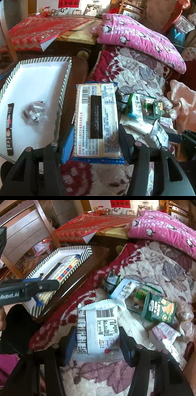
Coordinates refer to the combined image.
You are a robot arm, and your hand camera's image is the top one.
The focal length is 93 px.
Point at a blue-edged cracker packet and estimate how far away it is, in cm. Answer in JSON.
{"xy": [96, 120], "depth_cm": 11.3}
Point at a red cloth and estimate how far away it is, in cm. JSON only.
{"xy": [42, 30], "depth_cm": 49.0}
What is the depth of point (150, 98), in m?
0.246
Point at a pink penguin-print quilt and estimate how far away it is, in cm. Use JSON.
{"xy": [139, 37], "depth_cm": 34.0}
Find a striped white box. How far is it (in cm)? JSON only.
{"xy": [65, 84], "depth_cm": 23.3}
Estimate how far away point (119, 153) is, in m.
0.093
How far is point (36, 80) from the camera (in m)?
0.253
